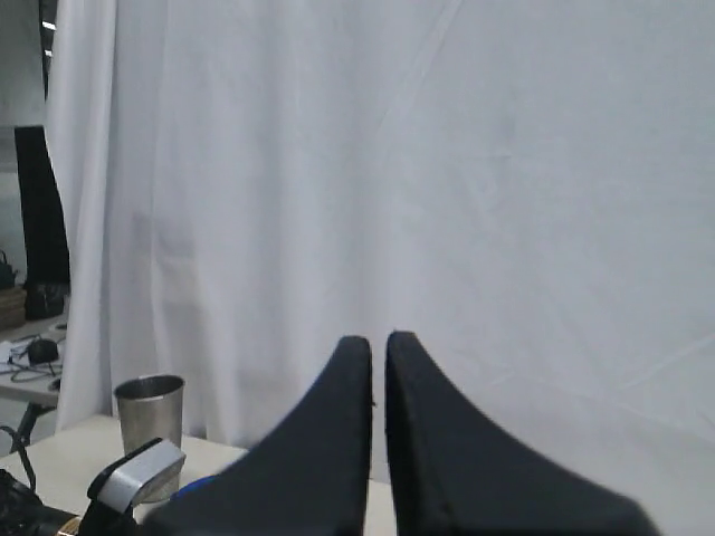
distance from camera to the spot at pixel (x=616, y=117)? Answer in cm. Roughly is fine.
59
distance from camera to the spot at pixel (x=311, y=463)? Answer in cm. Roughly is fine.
7
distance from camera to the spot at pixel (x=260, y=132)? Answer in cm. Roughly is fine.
79
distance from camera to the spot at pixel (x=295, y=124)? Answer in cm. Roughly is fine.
76
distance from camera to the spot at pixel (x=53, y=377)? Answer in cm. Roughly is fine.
120
